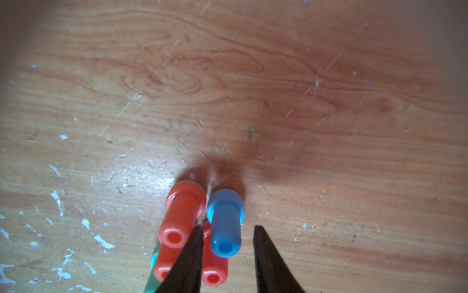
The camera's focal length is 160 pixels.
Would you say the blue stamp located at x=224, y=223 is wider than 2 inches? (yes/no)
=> No
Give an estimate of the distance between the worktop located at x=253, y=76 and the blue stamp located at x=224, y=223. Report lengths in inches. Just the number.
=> 3
